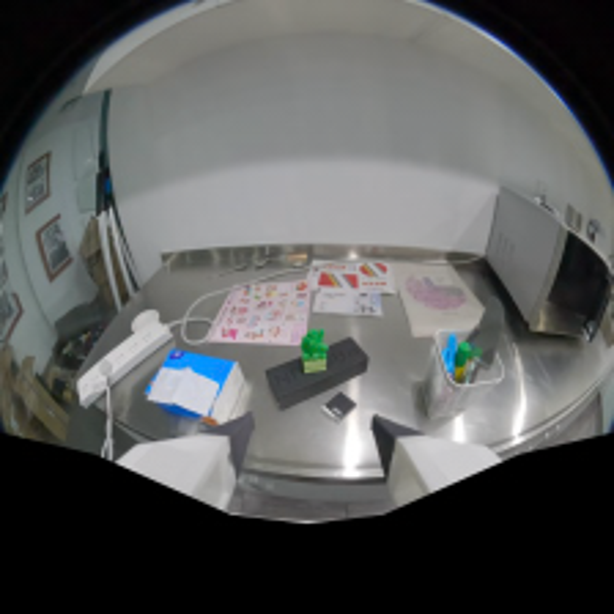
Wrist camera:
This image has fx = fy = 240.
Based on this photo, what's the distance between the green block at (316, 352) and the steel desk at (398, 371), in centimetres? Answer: The distance is about 16.1 centimetres.
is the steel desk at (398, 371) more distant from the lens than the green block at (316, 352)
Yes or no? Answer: yes
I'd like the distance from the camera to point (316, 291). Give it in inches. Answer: I'd say 22.7 inches.
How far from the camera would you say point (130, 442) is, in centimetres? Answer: Close to 90.6 centimetres.
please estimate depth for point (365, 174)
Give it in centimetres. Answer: Approximately 56.1 centimetres.
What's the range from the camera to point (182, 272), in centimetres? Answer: Somewhere near 72.9 centimetres.
